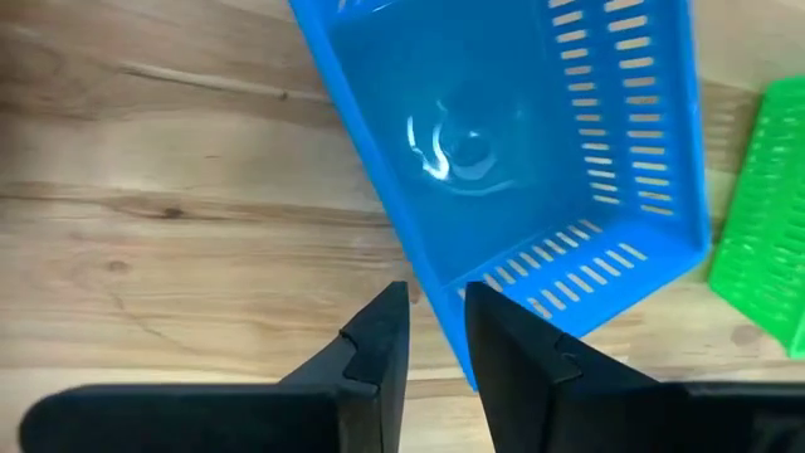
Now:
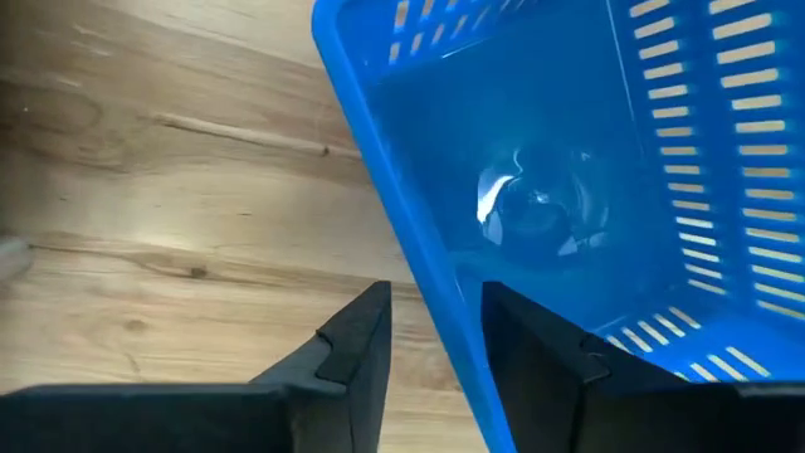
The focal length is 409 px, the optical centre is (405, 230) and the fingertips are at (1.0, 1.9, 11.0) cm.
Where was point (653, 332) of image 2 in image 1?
[567, 239]
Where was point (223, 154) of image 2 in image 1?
[187, 100]
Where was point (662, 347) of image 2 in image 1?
[573, 249]
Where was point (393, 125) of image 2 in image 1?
[354, 72]
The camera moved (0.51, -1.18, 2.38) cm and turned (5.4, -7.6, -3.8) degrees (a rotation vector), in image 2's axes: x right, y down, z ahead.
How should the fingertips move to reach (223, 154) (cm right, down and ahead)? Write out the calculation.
In image 1: (187, 100)
Lens distortion: small
Corrected for the turn = (187, 100) rotated by (-5.4, 7.6, 3.8) degrees = (264, 136)
Parallax in x = 264 − 223 = 41 px
Pixels from centre = 264 − 405 = -141 px
Depth = (focal length × move right − pixels from centre × move ahead) / parallax = (409 × 0.51 − (-141) × 2.38) / 41 = (208.59 − (-335.58)) / 41 = 544.17 / 41 = 13.3 cm
Right of the camera = (x − centre x) × depth / focal length = (223 − 405) × 13.3 / 409 = -5.9 cm
Down from the camera = (y − centre y) × depth / focal length = (154 − 230) × 13.3 / 409 = -2.5 cm
Offset = (right, down, depth) − fingertips = (-5.9, -2.5, 13.3) − (1.0, 1.9, 11.0) = (-6.9, -4.4, 2.3) cm
If I closed now, would that point be between the fingertips? no
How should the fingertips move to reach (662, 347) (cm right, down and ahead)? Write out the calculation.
In image 1: (573, 249)
Lens distortion: small
Corrected for the turn = (573, 249) rotated by (-5.4, 7.6, 3.8) degrees = (640, 304)
Parallax in y = 304 − 347 = -43 px
Pixels from centre = 304 − 230 = 74 px
Depth = (focal length × move down − pixels from centre × move ahead) / parallax = (409 × (-1.18) − 74 × 2.38) / (-43) = (-482.62 − 176.12) / (-43) = -658.74 / (-43) = 15.3 cm
Right of the camera ≈ 9.7 cm
Down from the camera ≈ 4.5 cm
Offset = (right, down, depth) − fingertips = (9.7, 4.5, 15.3) − (1.0, 1.9, 11.0) = (8.7, 2.6, 4.3) cm
If I closed now, would that point be between the fingertips? no
